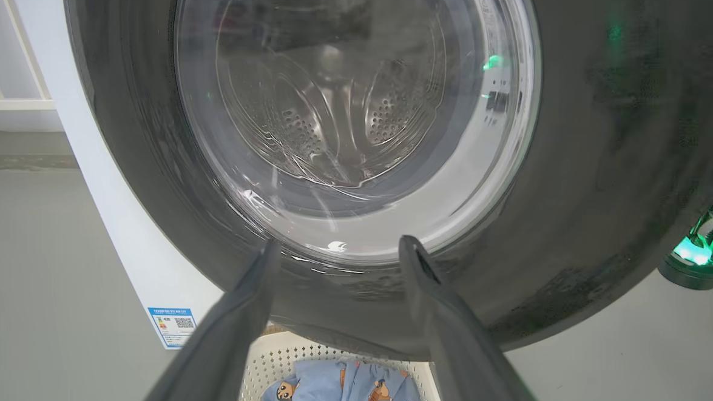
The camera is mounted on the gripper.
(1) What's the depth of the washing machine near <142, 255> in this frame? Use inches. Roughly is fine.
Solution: 15 in.
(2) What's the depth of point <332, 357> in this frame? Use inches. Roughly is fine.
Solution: 19 in.
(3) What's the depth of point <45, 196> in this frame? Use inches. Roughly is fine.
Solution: 35 in.
